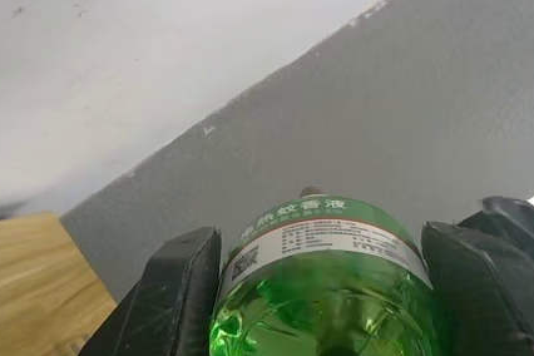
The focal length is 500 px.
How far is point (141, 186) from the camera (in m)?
0.637
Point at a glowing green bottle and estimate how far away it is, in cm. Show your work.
Position in the image: (322, 325)
Endpoints: (212, 322), (441, 322)
Size in the image = 441 − 212 = 229 px
Physical size ≈ 3.8 cm
Depth = focal length × physical size ÷ size in the image = 500 × 3.8 ÷ 229 = 8.3 cm
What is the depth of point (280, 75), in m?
0.604
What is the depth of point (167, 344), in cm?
6.3
